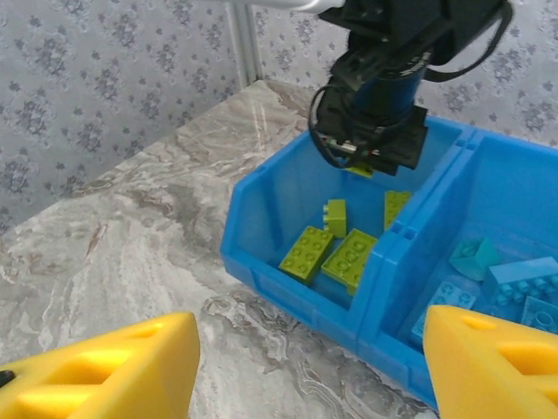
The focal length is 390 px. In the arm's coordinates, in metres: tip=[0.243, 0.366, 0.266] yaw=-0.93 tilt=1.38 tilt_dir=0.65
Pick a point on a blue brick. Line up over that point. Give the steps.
Blue brick: at (540, 314)
Spot straight below the gripper: below the picture
Gap right in the picture ≈ 0.179 m
Gap up in the picture ≈ 0.140 m
Picture right, in the arm's axes = (cos(yaw), sin(yaw)) = (cos(-0.93), sin(-0.93)) = (0.598, -0.802)
Picture up, in the arm's axes = (-sin(yaw), cos(yaw)) = (0.802, 0.598)
Move = gap right × picture right + gap up × picture up = 0.179 × (0.598, -0.802) + 0.140 × (0.802, 0.598) = (0.219, -0.060) m
New position = tip + move = (0.243, 0.366) + (0.219, -0.060) = (0.462, 0.306) m
Distance to move = √(0.219² + (-0.060)²) = 0.227 m
Lined up already (within 0.02 m)? 0.227 ≥ 0.02, so no
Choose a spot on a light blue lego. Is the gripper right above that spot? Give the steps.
Light blue lego: at (536, 278)
Spot straight below the gripper: below the picture
Gap right in the picture ≈ 0.187 m
Gap up in the picture ≈ 0.169 m
Picture right, in the arm's axes = (cos(yaw), sin(yaw)) = (cos(-0.93), sin(-0.93)) = (0.598, -0.802)
Picture up, in the arm's axes = (-sin(yaw), cos(yaw)) = (0.802, 0.598)
Move = gap right × picture right + gap up × picture up = 0.187 × (0.598, -0.802) + 0.169 × (0.802, 0.598) = (0.247, -0.049) m
New position = tip + move = (0.243, 0.366) + (0.247, -0.049) = (0.490, 0.317) m
Distance to move = √(0.247² + (-0.049)²) = 0.252 m
Lined up (within 0.02 m)? 0.252 ≥ 0.02, so no
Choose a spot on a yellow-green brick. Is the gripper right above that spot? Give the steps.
Yellow-green brick: at (301, 263)
Spot straight below the gripper: below the picture
Gap right in the picture ≈ -0.024 m
Gap up in the picture ≈ 0.209 m
Picture right, in the arm's axes = (cos(yaw), sin(yaw)) = (cos(-0.93), sin(-0.93)) = (0.598, -0.802)
Picture up, in the arm's axes = (-sin(yaw), cos(yaw)) = (0.802, 0.598)
Move = gap right × picture right + gap up × picture up = -0.024 × (0.598, -0.802) + 0.209 × (0.802, 0.598) = (0.153, 0.144) m
New position = tip + move = (0.243, 0.366) + (0.153, 0.144) = (0.396, 0.510) m
Distance to move = √(0.153² + 0.144²) = 0.210 m
Lined up (within 0.02 m)? 0.210 ≥ 0.02, so no
